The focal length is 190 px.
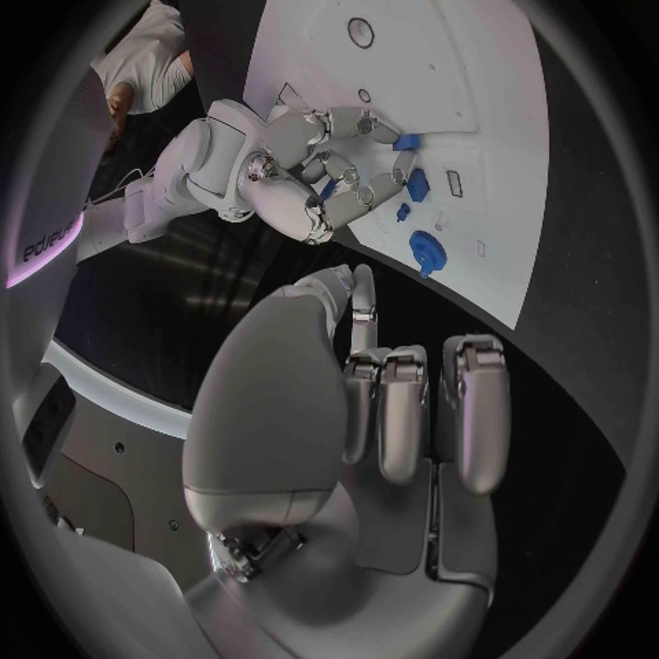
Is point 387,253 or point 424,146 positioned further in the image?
point 387,253

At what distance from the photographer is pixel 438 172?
0.418ft

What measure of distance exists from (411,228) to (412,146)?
0.437ft

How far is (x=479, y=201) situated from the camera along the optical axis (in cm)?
11.7

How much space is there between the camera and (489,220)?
124 millimetres

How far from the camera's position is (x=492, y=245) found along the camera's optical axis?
141 millimetres

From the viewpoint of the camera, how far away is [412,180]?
14.5cm

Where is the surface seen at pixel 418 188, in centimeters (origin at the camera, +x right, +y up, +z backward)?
(8.3, 10.9, -14.7)

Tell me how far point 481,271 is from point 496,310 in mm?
68

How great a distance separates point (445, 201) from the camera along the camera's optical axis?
0.148 m

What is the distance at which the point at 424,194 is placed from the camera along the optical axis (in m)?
0.152

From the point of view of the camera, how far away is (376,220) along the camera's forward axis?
295 millimetres

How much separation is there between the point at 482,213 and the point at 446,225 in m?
0.056

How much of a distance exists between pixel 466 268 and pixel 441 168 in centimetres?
12.7

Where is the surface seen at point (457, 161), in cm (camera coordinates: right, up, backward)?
(10.1, 10.9, -10.5)

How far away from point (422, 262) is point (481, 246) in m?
0.103

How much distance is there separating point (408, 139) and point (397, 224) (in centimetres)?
15.1

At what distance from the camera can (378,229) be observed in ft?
1.056

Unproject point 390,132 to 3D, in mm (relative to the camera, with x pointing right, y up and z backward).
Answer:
(49, 133, -117)
